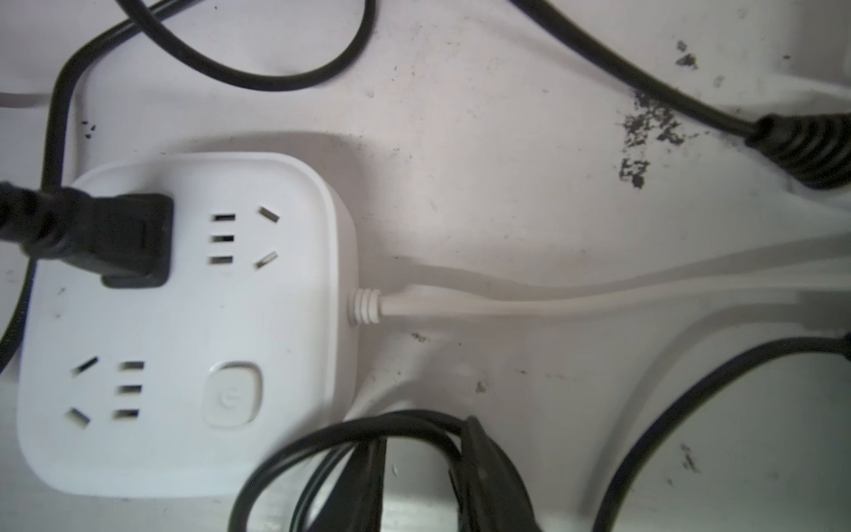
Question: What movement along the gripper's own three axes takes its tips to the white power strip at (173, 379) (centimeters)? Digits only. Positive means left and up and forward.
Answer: 7.4, 2.0, 0.1

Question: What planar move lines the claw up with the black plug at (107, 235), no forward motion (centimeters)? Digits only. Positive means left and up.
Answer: 8.2, 5.9

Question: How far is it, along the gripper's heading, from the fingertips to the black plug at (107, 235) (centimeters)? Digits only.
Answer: 0.8

